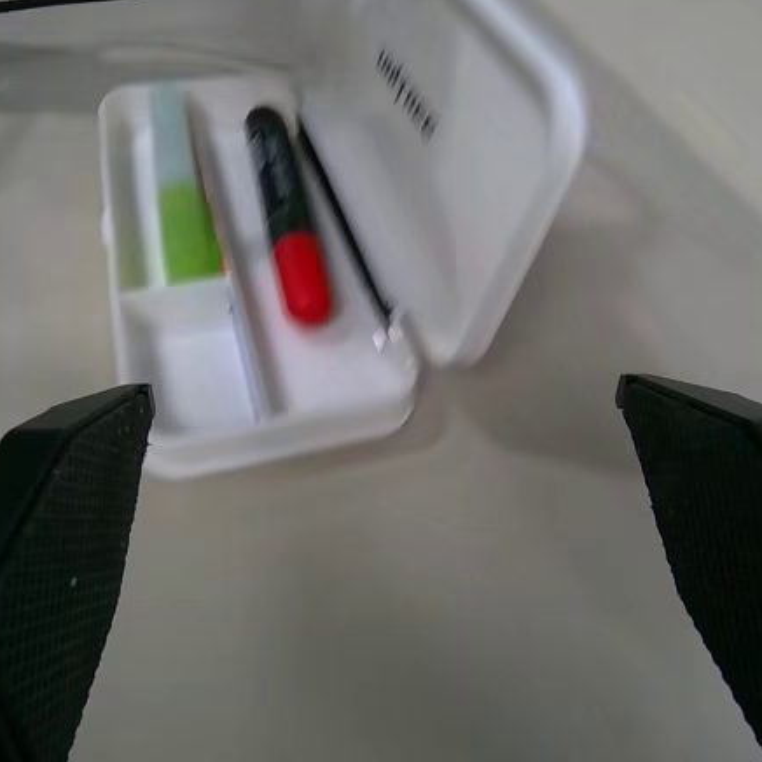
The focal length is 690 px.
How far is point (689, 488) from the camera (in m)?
0.083
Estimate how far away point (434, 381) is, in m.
0.222
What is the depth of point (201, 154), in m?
0.277
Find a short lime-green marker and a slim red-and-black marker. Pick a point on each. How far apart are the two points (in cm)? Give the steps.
Short lime-green marker: at (182, 212), depth: about 24.8 cm
Slim red-and-black marker: at (284, 222), depth: about 25.0 cm
Difference in the image plane: about 3.7 cm
Depth difference = 25.0 - 24.8 = 0.2 cm
Total distance = sqrt(difference in the image plane^2 + depth difference^2) = sqrt(3.7^2 + 0.2^2) = 3.7 cm
